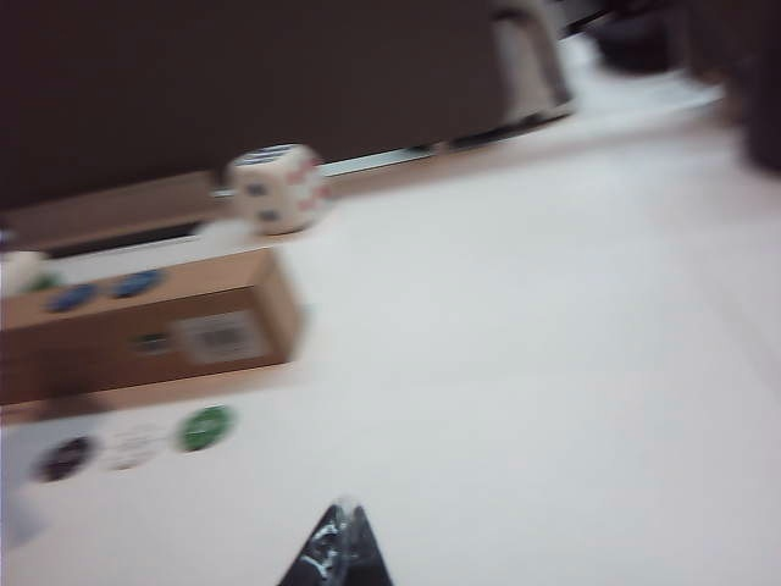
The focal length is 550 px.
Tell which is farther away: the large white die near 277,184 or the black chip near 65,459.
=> large white die
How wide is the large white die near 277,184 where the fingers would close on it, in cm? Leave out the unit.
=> 10.9
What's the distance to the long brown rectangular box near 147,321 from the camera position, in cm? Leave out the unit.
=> 40.5
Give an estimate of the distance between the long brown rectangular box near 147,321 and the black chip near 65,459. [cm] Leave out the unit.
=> 10.5
